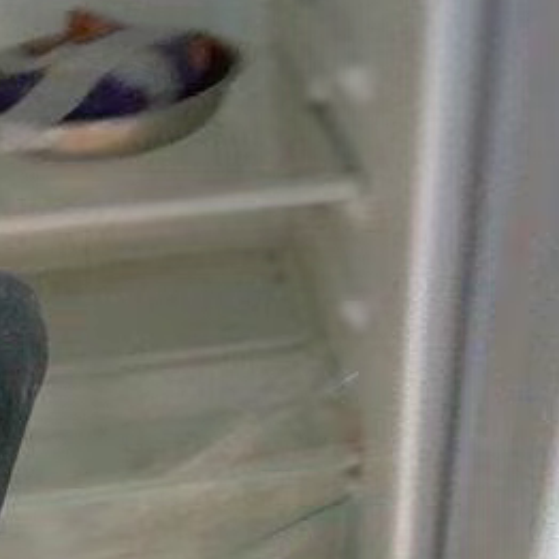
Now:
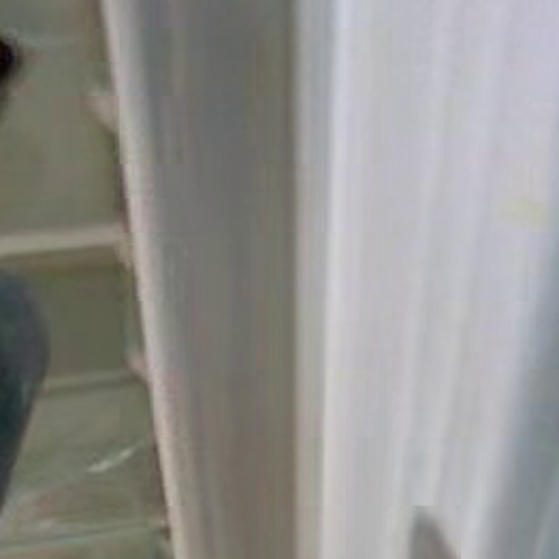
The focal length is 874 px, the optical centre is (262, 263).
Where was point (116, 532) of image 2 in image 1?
[311, 471]
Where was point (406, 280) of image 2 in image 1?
out of view
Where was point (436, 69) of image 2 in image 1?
out of view
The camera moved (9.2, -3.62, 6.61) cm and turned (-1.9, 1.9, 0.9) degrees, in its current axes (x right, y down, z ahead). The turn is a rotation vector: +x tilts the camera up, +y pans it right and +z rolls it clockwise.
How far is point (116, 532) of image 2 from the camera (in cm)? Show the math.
In image 1: (311, 471)
Lens distortion: small
Without the rotation = (311, 471) rotated by (1.9, -1.9, -0.9) degrees = (285, 440)
Parallax in x = 285 − 116 = 169 px
Pixels from centre = 285 − 262 = 23 px
Depth = (focal length × move right − pixels from centre × move ahead) ÷ parallax = (874 × 9.2 − 23 × 6.61) ÷ 169 = (8040.8 − 152.03) ÷ 169 = 7888.77 ÷ 169 = 46.7 cm
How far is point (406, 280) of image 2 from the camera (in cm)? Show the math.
In image 1: out of view, so can't triangulate
Depth ≈ 9.1 cm
